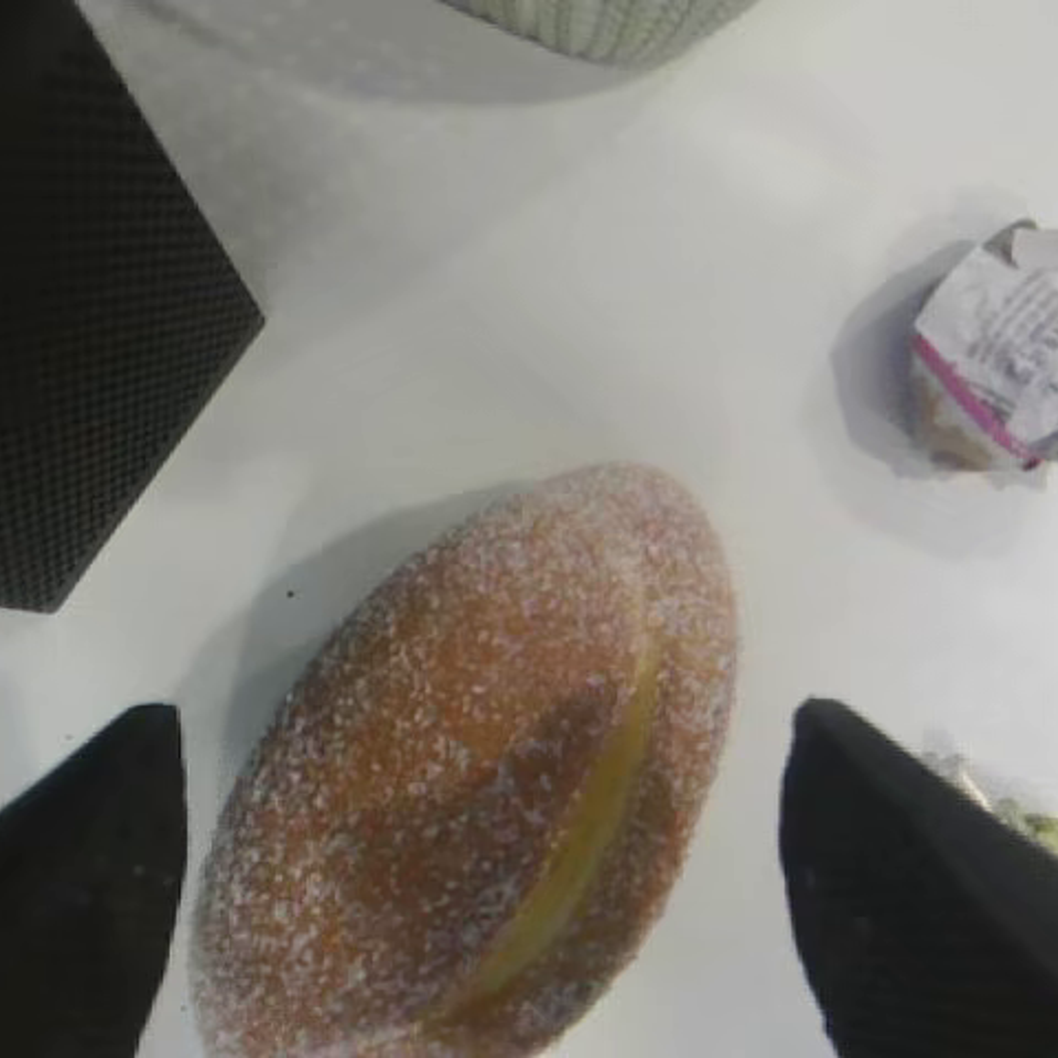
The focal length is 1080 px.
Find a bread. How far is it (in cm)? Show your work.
Position in the image: (455, 827)
Endpoints: (300, 684), (665, 899)
Size in the image = sqrt((665 - 300)^2 + (899 - 684)^2) = 424 px
Physical size ≈ 5.9 cm
Depth = focal length * physical size / size in the image = 1080 * 5.9 / 424 = 15.0 cm
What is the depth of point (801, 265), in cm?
21.8
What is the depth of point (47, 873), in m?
0.085
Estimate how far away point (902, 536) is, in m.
0.208
